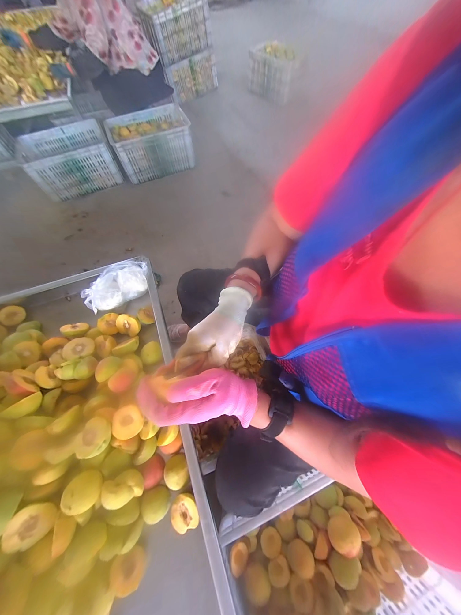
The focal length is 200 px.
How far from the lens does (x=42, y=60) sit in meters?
1.277

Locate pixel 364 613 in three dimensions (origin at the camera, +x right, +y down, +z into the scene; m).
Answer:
(0.321, 0.730, 0.477)

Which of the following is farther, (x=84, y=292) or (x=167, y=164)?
(x=167, y=164)

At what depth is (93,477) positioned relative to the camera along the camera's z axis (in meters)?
0.365

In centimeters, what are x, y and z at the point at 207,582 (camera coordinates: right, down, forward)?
(-4.1, 50.0, 36.3)

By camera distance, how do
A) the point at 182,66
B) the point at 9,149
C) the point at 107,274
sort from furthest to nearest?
the point at 182,66 → the point at 9,149 → the point at 107,274

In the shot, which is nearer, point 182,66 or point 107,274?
point 107,274

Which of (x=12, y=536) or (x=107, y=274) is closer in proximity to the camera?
(x=12, y=536)

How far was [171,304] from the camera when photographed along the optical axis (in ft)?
3.434

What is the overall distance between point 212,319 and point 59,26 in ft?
7.526

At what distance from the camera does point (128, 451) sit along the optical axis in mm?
400

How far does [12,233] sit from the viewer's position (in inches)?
46.32

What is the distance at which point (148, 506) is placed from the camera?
39.7cm

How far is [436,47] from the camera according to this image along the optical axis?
0.140 metres

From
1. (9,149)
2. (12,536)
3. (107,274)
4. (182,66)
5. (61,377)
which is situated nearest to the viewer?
(12,536)

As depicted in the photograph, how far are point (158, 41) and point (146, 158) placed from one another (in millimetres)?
1081

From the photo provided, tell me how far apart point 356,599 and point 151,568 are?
20.93 inches

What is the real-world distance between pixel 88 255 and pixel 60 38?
1482 millimetres

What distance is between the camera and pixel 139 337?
0.551 metres

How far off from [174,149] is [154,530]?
1.837 meters

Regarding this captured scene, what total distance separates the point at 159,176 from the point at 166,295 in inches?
39.45

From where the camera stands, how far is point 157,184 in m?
1.502

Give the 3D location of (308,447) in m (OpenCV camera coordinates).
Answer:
(0.107, 0.192, 0.273)
